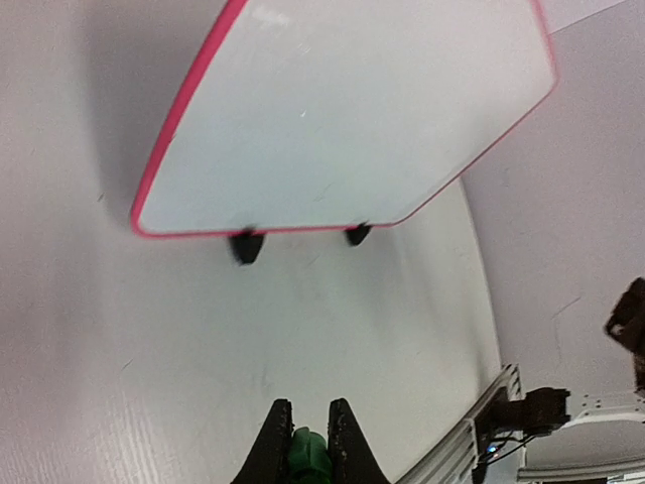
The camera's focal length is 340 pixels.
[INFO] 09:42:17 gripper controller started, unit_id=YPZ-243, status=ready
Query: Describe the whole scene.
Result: A white panel with a pinkish-red border stands over a pale surface, with dark supports along its lower edge. Black gripper fingers with something green between them reach in from the bottom. Metal framing and dark mechanical parts with wires are at the right.
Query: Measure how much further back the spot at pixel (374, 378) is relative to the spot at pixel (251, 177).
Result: approximately 16.1 cm
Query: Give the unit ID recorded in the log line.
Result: The unit ID is YPZ-243.
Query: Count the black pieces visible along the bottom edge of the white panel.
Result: There are two black pieces along the panel's bottom edge.
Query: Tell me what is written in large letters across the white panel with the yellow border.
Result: The panel's border is pinkish-red rather than yellow, and there is no large lettering visible on it.
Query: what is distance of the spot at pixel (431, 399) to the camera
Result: approximately 46.1 cm
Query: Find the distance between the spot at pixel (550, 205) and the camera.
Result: approximately 65.6 cm
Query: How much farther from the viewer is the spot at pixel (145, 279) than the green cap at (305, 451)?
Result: approximately 17.4 cm
